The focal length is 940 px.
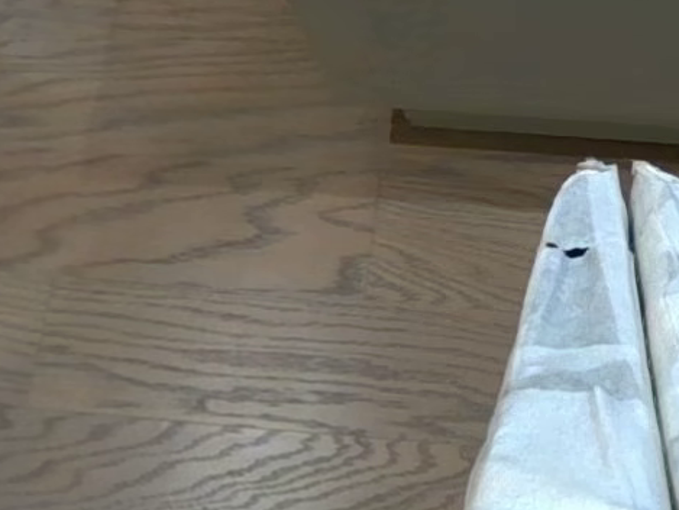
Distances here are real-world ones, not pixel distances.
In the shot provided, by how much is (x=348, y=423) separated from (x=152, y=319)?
0.720 ft

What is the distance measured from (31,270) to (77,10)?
29.1 cm

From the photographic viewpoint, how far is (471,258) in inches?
36.83

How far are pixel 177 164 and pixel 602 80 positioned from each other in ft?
1.513

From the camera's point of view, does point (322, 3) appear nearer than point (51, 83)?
Yes

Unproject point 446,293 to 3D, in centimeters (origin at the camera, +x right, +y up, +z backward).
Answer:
(10.7, -3.8, -93.0)

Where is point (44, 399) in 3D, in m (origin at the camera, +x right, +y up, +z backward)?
(-0.271, -0.136, -0.976)

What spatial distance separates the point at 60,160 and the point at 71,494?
0.337m

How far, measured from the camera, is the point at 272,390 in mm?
936

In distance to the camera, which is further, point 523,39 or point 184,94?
point 184,94

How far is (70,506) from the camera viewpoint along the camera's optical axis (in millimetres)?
942

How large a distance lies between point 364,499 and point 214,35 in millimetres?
514

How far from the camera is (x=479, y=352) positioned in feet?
2.974

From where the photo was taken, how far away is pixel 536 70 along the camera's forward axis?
0.768m

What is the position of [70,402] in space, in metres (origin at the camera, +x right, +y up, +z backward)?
(-0.246, -0.139, -0.970)

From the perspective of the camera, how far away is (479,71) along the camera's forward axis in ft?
2.606

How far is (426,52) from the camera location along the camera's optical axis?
2.539 ft

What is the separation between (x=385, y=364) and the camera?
0.921 m

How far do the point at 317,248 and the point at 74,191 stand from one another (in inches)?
10.13

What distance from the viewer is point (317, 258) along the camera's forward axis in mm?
966

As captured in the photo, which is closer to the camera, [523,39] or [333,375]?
[523,39]
